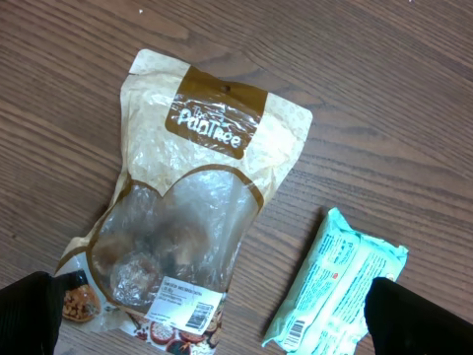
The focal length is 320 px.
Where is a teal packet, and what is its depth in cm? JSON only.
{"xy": [318, 326], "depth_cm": 26.3}
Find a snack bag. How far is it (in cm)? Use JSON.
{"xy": [215, 133], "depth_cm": 25.3}
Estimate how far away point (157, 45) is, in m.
0.268
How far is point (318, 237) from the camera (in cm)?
26.3
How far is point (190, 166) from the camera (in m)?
0.249
